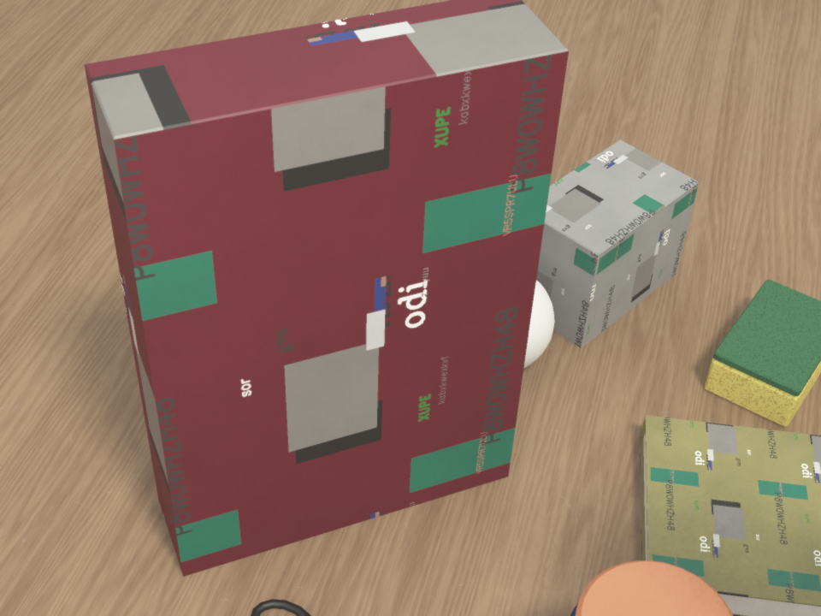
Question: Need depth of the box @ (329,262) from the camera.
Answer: 54.1cm

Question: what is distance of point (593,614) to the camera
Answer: 50.7cm

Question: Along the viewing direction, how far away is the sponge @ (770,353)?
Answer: 74.3cm

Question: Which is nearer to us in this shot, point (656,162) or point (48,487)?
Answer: point (48,487)

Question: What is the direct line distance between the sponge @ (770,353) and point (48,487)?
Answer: 43.5cm

